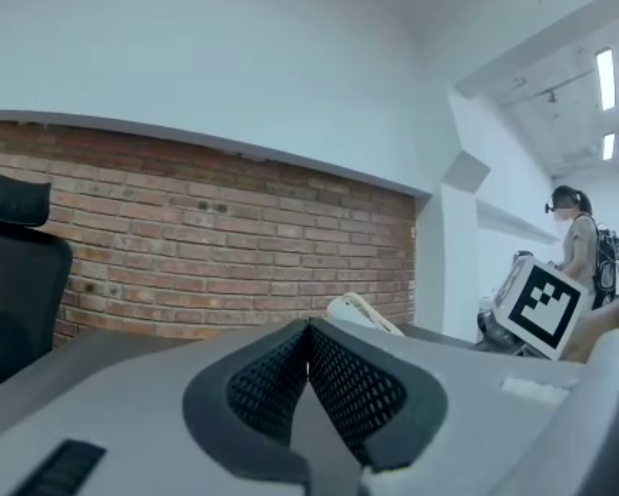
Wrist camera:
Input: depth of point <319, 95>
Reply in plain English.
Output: The camera depth at point <319, 95> is 81.8 cm.
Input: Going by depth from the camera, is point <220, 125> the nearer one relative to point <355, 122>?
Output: yes
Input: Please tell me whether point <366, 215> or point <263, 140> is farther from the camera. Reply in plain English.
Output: In terms of distance to the camera, between point <366, 215> and point <263, 140> the larger belongs to point <366, 215>.
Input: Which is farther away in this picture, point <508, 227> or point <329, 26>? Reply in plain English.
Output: When point <508, 227> and point <329, 26> are compared by camera distance, the farther is point <508, 227>.
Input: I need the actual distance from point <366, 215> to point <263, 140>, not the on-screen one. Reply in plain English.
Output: As the crow flies, point <366, 215> to point <263, 140> is 63.1 cm.
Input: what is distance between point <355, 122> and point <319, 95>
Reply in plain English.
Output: Point <355, 122> and point <319, 95> are 21.2 cm apart.
